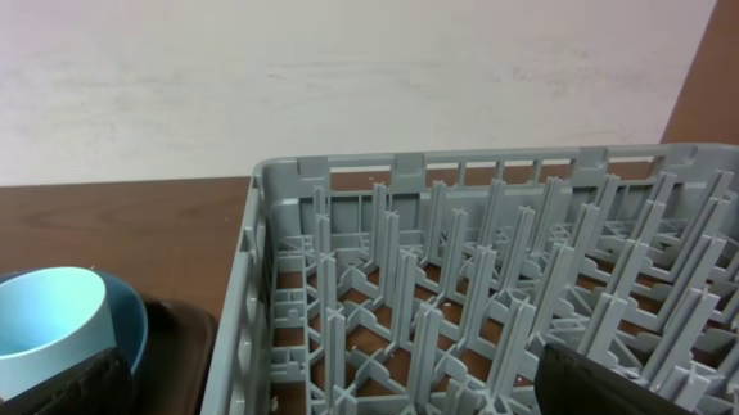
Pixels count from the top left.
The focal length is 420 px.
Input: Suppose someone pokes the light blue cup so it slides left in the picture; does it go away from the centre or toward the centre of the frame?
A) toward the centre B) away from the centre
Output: B) away from the centre
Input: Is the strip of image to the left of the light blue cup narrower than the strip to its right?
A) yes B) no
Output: A) yes
